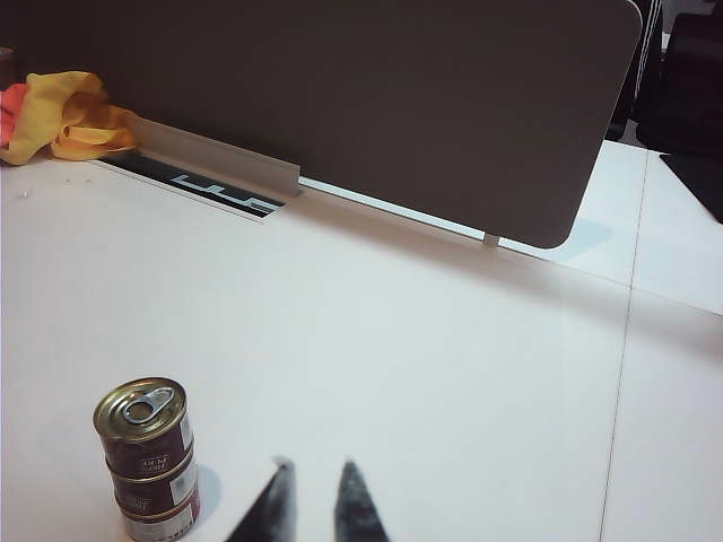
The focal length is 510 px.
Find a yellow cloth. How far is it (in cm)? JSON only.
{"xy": [66, 113], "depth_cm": 89.5}
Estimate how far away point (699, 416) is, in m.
0.52
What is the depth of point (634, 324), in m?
0.64
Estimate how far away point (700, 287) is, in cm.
73.3
